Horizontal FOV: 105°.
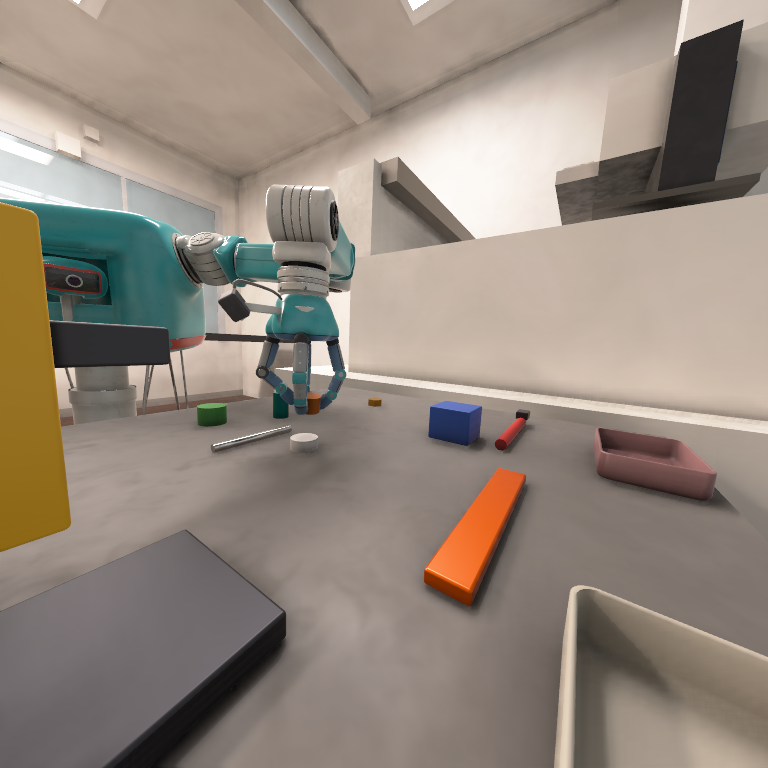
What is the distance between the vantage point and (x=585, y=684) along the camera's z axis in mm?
119

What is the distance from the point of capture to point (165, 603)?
0.135 metres

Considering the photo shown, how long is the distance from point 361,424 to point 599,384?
0.598 meters

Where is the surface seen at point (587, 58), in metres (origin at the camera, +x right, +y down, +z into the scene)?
(1.356, -2.169, 1.967)

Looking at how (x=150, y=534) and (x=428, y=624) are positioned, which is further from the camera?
(x=150, y=534)

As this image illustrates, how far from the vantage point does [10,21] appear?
84.77 inches

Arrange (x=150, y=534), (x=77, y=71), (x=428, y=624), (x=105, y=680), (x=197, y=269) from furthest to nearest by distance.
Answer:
(x=77, y=71), (x=197, y=269), (x=150, y=534), (x=428, y=624), (x=105, y=680)

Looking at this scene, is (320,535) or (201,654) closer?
(201,654)

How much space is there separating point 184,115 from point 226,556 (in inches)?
174.82

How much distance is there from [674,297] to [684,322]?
56 mm

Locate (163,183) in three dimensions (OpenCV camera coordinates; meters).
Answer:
(-2.604, -2.367, 3.485)

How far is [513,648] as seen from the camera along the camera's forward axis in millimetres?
135

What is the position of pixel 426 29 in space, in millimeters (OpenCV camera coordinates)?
(300, -2500, 2082)

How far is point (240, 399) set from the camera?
427.4 centimetres

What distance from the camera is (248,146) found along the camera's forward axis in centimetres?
344.4

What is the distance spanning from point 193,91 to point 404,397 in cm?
378.6

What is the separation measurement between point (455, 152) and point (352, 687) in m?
3.219

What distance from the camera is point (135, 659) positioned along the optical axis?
111mm

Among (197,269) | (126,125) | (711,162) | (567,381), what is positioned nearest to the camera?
(197,269)

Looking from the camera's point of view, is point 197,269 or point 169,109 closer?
point 197,269

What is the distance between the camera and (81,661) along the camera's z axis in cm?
11.0

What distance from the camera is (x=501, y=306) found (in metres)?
0.815

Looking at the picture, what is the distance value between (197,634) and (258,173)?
506.8 cm
